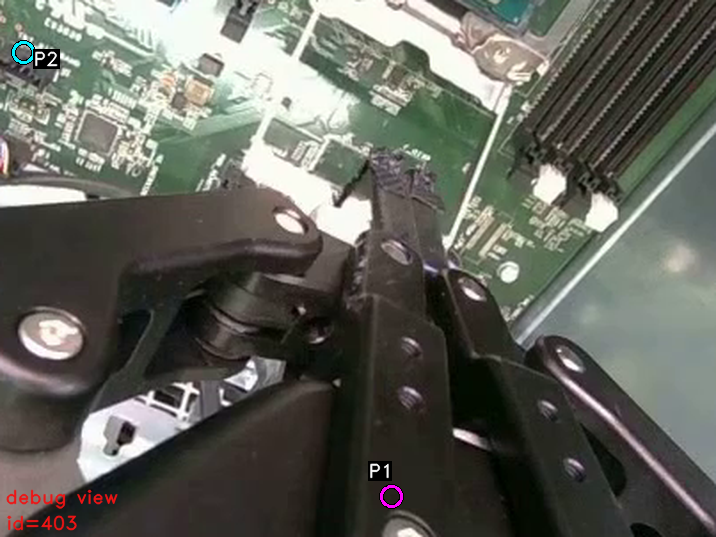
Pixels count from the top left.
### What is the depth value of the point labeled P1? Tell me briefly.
The point labeled P1 lies at roughly 2.7 inches from the camera.

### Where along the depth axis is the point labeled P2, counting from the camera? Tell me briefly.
From where the picture was taken, the point labeled P2 is about 8.2 inches away.

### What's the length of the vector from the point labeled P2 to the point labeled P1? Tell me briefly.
Straight-line distance, the point labeled P2 to the point labeled P1: 7.7 inches.

